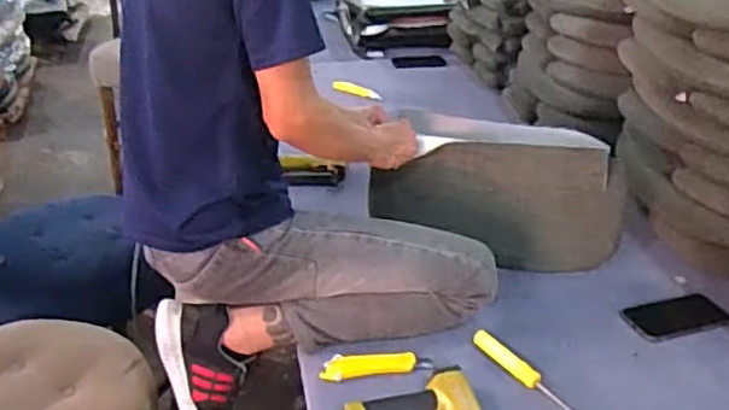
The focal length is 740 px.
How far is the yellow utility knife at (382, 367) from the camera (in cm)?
104.6
